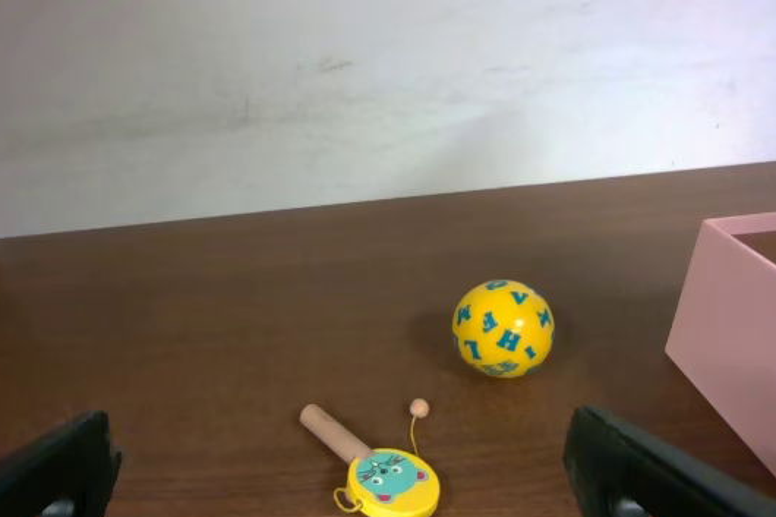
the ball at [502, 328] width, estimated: 64 mm
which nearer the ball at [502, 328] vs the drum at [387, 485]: the drum
